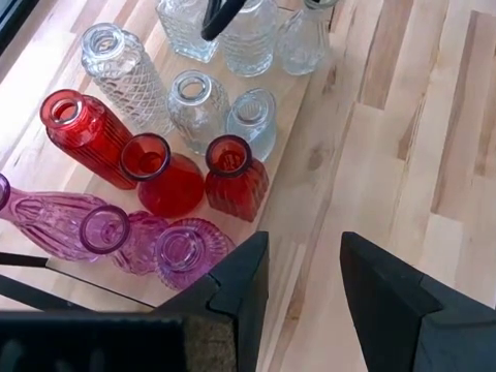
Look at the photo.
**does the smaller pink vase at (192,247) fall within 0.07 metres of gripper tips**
No

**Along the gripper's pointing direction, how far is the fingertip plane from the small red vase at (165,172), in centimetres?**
~19 centimetres

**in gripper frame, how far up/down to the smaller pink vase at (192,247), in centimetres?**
Down 7 centimetres

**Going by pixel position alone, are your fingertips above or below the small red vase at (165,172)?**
Below

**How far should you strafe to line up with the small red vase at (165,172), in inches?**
Left 4 inches

